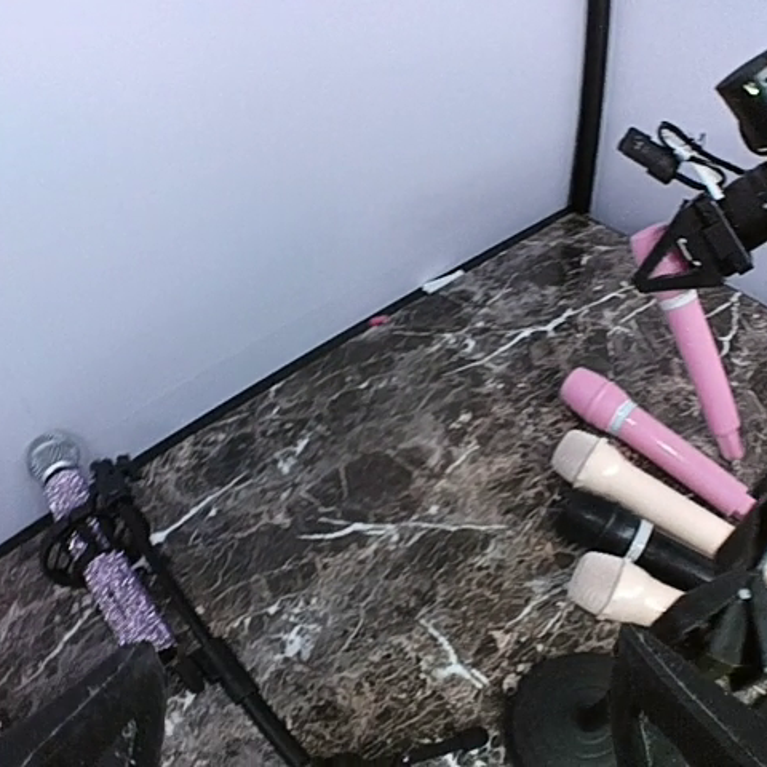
Were the photo reflected across its vertical midline, where would the glittery purple microphone @ (127, 608) end up, left or right? Answer: right
In the camera image, which way should you not move to go from the pink microphone @ (684, 312) toward the glittery purple microphone @ (127, 608), left or right? Answer: right
